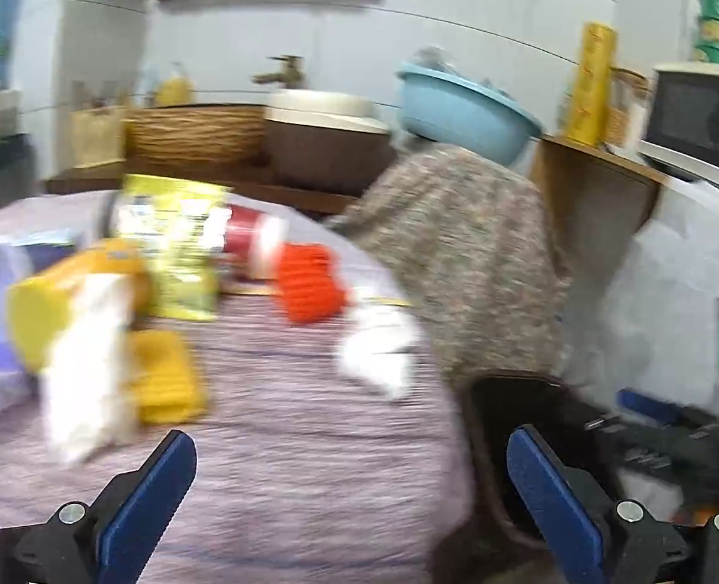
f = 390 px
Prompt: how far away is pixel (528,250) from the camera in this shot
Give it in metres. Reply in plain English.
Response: The z-distance from the camera to pixel (528,250) is 0.731 meters.

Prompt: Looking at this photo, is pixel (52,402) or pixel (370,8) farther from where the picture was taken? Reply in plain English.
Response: From the camera's viewpoint, the farther of pixel (52,402) and pixel (370,8) is pixel (370,8).

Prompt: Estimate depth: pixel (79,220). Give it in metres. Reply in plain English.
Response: The distance from the camera to pixel (79,220) comes out to 0.435 meters.

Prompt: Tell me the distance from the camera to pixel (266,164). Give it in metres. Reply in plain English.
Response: Seen from the camera, pixel (266,164) lies at a depth of 0.818 meters.

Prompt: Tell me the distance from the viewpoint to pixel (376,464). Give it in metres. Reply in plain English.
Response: From the viewpoint of this photo, pixel (376,464) is 0.206 meters away.

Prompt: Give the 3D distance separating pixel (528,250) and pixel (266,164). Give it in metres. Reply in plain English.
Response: The direct distance between pixel (528,250) and pixel (266,164) works out to 0.584 meters.

